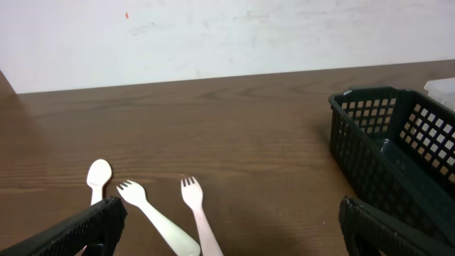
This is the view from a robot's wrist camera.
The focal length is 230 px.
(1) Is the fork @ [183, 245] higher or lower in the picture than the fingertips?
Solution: lower
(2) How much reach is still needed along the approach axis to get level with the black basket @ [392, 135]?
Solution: 23.7 cm
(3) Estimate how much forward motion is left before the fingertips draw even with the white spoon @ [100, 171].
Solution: 20.6 cm
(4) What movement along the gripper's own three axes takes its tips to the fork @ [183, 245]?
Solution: left 4.8 cm, then down 14.5 cm, then forward 9.3 cm
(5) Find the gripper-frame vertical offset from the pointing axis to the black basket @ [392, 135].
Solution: down 9.0 cm
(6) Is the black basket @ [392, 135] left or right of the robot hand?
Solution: right
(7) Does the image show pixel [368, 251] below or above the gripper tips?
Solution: below
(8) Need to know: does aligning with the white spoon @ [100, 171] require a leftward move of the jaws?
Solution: yes
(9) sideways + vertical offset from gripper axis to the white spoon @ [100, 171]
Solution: left 19.0 cm, then down 13.4 cm
